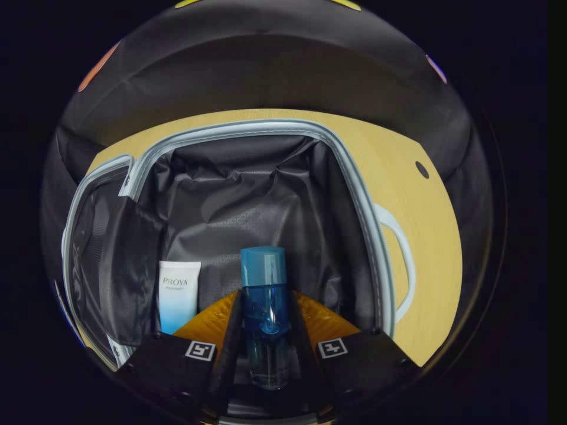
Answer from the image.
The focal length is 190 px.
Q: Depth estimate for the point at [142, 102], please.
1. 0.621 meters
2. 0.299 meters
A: 2
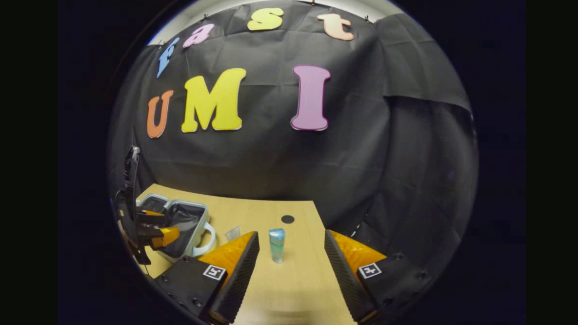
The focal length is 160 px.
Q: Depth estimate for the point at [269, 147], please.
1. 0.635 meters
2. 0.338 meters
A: 1
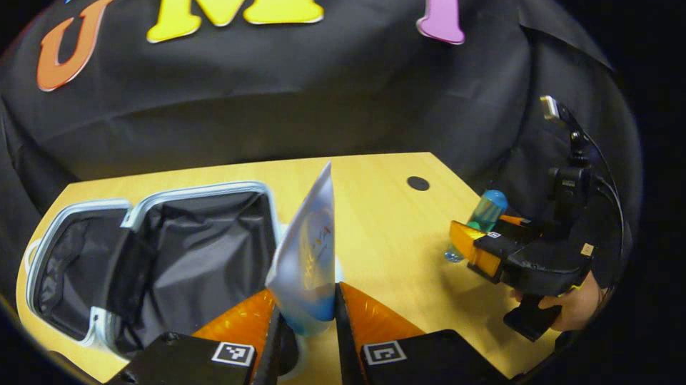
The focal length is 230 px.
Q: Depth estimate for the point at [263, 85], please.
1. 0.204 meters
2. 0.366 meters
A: 2
